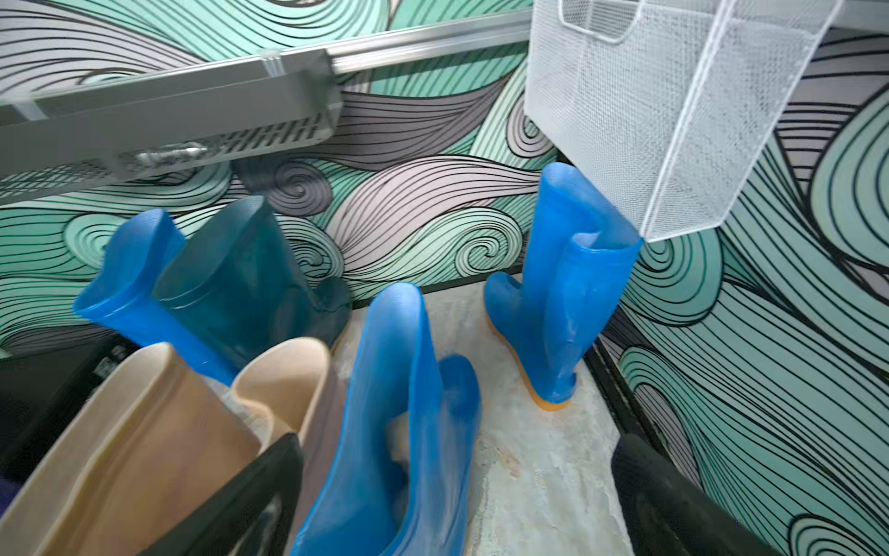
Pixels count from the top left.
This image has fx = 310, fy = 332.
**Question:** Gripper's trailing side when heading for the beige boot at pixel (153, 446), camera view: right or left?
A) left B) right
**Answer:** B

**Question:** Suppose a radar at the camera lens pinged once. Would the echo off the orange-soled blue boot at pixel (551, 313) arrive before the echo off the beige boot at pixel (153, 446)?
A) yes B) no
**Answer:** B

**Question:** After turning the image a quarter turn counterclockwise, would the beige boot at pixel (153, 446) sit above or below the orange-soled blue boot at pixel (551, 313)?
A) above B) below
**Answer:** B

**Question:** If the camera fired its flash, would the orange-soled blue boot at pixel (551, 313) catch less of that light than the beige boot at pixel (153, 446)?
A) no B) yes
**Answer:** B

